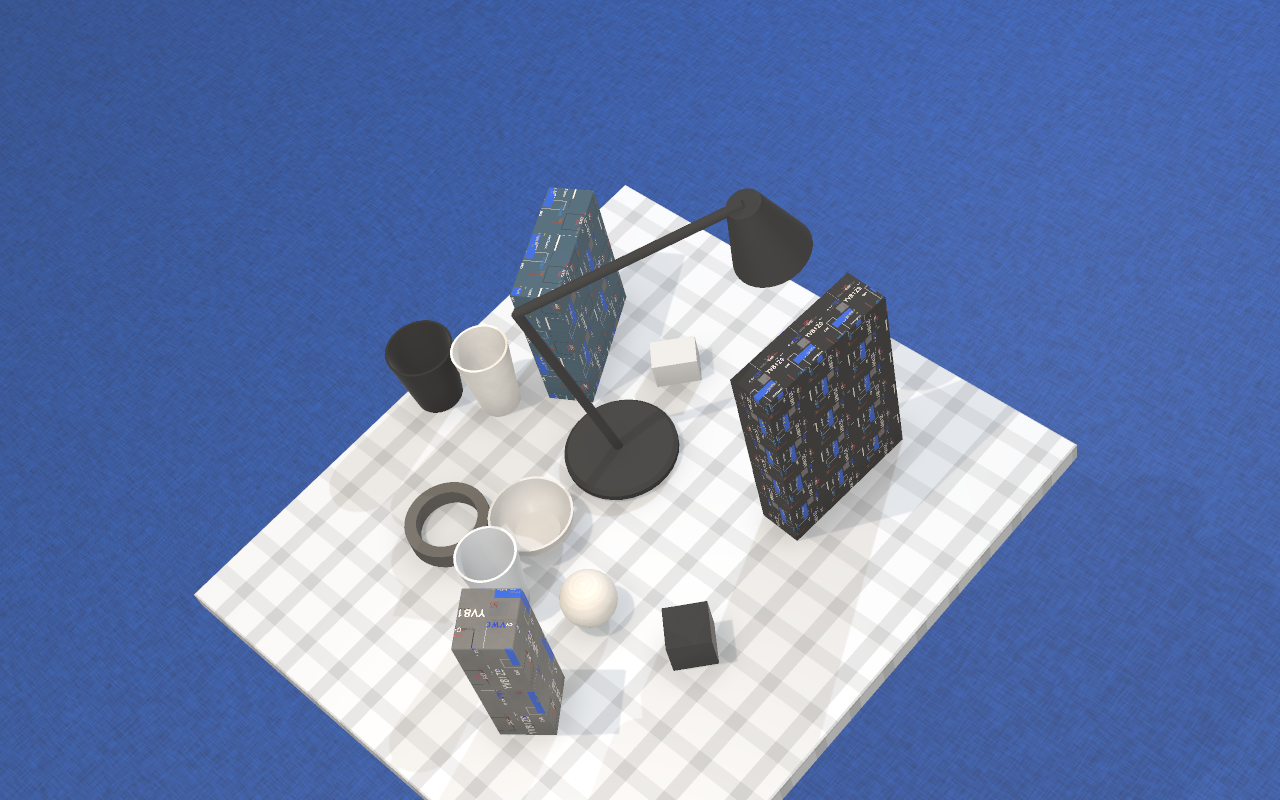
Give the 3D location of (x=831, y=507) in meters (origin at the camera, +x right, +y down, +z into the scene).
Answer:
(0.222, 0.125, 2.123)

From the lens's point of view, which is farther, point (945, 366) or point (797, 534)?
point (945, 366)

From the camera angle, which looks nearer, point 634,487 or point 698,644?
point 698,644

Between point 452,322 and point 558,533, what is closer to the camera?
point 558,533

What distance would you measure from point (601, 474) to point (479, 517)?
15.4 cm

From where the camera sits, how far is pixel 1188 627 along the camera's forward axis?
264.0cm

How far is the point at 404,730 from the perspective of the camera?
2.060 metres

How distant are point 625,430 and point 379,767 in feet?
2.721

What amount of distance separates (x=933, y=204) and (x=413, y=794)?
4.390 feet

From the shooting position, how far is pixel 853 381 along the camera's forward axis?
1.992 m

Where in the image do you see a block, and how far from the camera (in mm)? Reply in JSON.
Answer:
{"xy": [675, 361], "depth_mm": 2237}

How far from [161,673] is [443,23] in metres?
1.466

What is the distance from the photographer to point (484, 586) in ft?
6.666

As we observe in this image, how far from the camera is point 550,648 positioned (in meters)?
2.002

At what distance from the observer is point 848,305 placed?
1.942 m

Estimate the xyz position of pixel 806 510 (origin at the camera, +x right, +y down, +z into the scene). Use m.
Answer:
(0.190, 0.126, 2.081)

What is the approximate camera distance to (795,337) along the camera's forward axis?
1.931 m

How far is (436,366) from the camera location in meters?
2.228
